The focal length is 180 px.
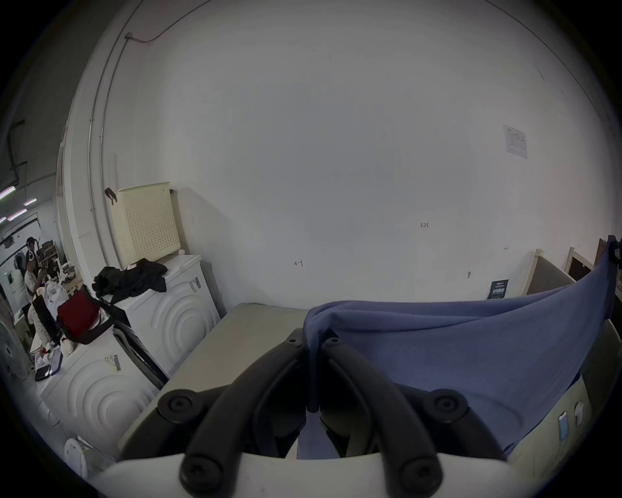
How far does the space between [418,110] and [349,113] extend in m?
0.324

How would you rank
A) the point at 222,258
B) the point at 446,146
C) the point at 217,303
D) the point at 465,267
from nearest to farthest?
the point at 446,146
the point at 465,267
the point at 222,258
the point at 217,303

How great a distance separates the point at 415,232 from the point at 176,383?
4.194 ft

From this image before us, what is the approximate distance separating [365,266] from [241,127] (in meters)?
0.957

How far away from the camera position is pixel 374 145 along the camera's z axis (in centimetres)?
69.2

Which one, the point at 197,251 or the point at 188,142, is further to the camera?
the point at 197,251

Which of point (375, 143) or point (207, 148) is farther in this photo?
point (207, 148)

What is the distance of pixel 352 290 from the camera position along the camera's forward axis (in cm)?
96.1

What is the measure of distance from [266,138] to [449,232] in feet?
3.304

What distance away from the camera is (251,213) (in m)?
0.930

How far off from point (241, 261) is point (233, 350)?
521 millimetres

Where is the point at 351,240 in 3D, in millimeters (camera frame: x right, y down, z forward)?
(193, -45, 868)

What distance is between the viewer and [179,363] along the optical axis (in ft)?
2.316

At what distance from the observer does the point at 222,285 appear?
1.168 m

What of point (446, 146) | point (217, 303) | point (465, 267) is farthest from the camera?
point (217, 303)

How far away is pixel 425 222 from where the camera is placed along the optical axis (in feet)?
2.480

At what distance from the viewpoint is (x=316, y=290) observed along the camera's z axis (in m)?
1.010

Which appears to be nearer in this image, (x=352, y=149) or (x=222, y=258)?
(x=352, y=149)

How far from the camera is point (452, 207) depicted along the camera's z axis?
2.292ft

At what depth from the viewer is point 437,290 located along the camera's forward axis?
0.853 meters

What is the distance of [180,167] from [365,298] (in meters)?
1.390

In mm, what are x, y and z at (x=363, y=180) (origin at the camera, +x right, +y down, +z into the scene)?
(233, -306, 760)

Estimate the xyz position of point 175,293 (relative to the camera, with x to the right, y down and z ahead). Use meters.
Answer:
(-0.704, 0.228, 0.767)
